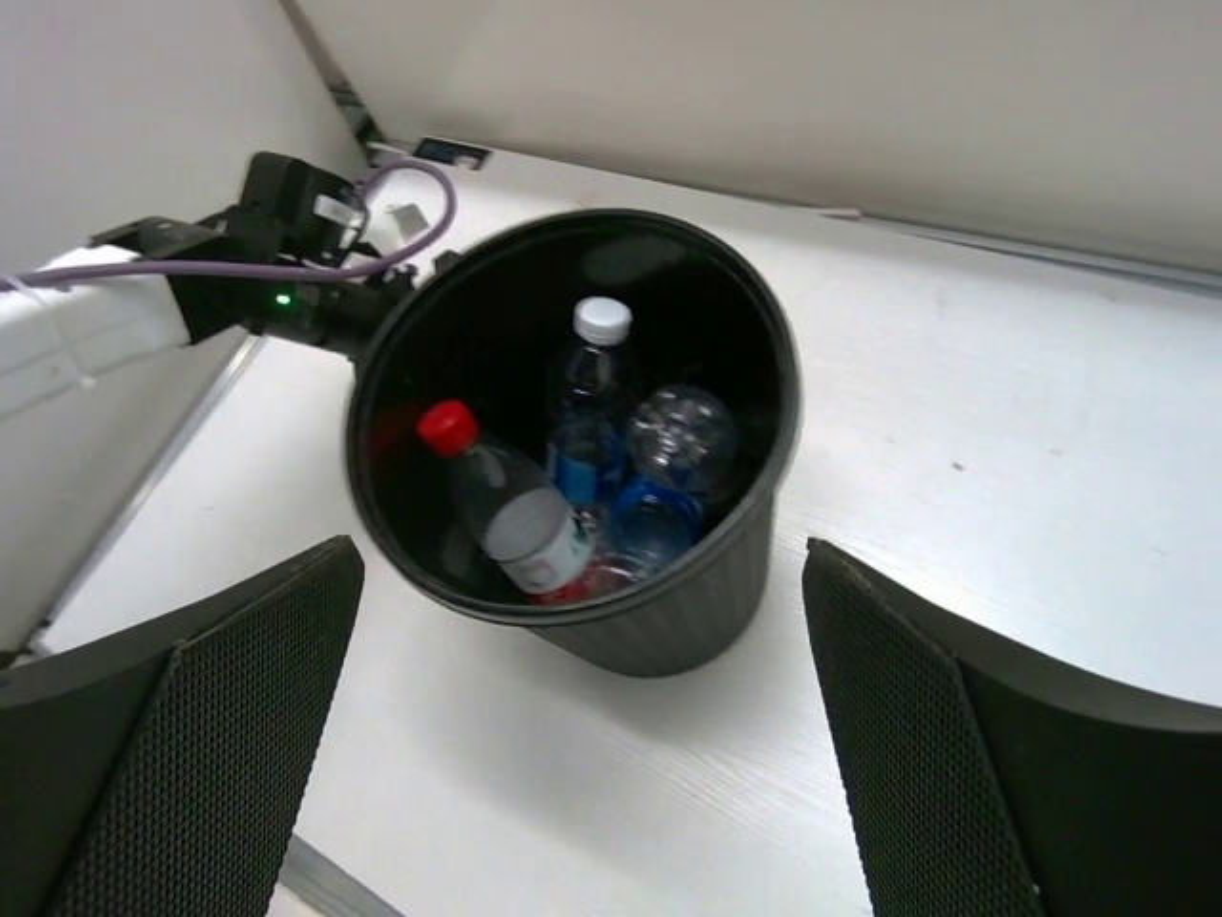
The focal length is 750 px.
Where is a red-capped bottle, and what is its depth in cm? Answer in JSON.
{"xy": [506, 501], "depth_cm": 48.6}
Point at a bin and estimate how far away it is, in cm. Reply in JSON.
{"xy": [478, 335], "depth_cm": 47.0}
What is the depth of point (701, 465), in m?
0.427
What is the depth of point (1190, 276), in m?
0.612
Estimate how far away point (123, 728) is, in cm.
7.7
